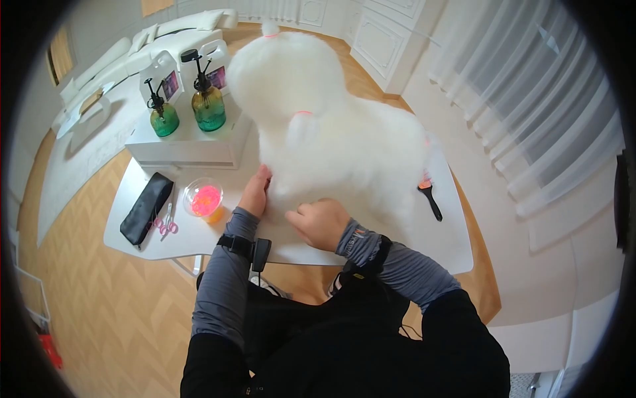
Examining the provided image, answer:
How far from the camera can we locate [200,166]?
1.656 ft

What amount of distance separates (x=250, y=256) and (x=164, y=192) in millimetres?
316

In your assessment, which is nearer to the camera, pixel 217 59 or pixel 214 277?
pixel 214 277

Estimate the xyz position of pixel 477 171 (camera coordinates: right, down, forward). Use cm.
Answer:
(137.8, -26.8, 139.4)

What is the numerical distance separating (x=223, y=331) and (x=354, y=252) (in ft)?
0.902

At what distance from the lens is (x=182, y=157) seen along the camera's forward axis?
1.464 ft

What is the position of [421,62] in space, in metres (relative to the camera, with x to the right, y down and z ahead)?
(1.072, -1.479, 1.600)

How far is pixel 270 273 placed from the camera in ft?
3.716

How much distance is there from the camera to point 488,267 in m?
1.281

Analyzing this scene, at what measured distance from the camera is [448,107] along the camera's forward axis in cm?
151.4

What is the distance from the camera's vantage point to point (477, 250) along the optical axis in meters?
1.383

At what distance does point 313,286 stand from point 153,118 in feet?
3.621

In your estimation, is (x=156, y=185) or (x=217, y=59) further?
(x=156, y=185)

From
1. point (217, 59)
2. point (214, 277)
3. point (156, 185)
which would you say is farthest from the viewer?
point (156, 185)

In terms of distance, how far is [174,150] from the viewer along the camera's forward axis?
42.4cm

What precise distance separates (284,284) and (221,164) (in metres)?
0.836

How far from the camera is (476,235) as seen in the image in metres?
1.410

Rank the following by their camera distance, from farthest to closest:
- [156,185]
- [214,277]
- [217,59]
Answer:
[156,185]
[217,59]
[214,277]

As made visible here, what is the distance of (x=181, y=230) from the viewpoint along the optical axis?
0.417m

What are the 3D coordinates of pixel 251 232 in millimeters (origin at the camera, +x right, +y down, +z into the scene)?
(-144, 64, 410)

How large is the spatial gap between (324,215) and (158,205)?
1.482 ft

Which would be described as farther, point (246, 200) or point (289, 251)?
point (289, 251)

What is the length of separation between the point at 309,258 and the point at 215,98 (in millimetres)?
430
